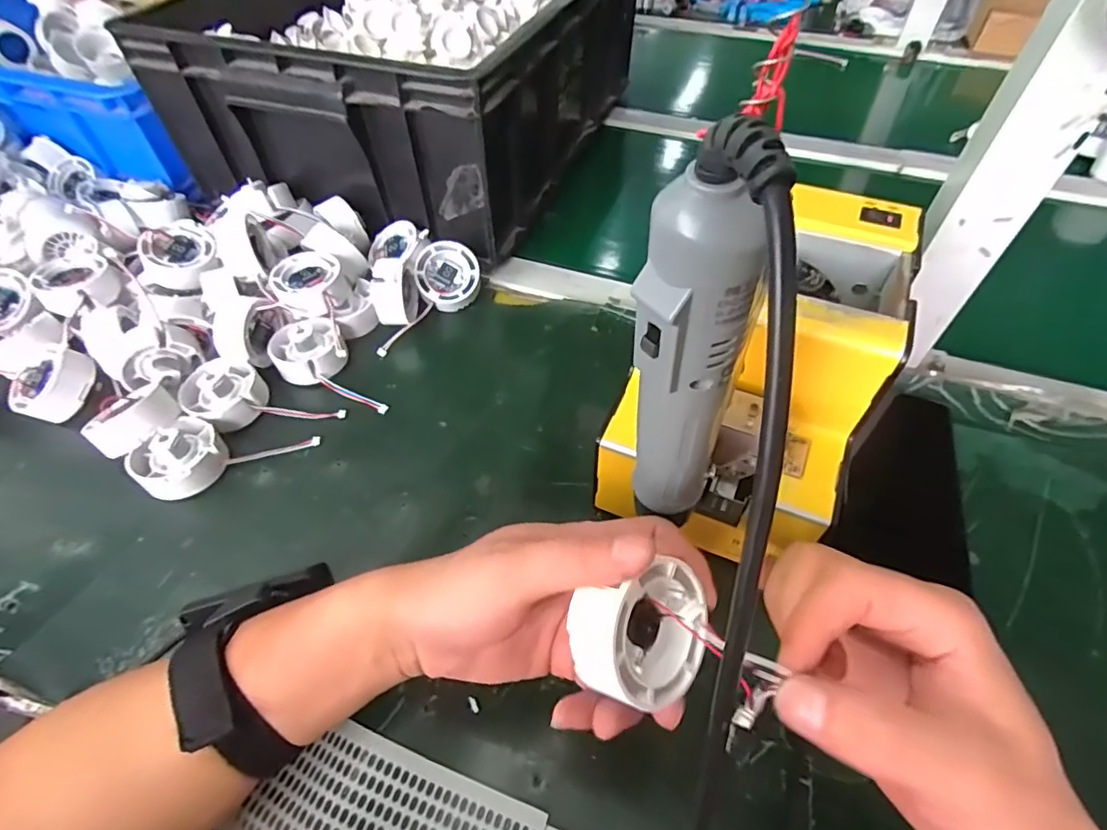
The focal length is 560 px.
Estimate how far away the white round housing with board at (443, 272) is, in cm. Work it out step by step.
Edge pixels: (447, 240), (447, 313)
Physical size ≈ 6.3 cm
Apparent size = 313 - 240 = 73 px
Distance from the camera = focal length * physical size / apparent size = 560 * 6.3 / 73 = 48.3 cm
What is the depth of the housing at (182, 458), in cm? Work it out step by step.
Edge pixels: (143, 489), (216, 431)
Physical size ≈ 6.4 cm
Apparent size = sqrt((216 - 143)^2 + (489 - 431)^2) = 93 px
Distance from the camera = focal length * physical size / apparent size = 560 * 6.4 / 93 = 38.5 cm
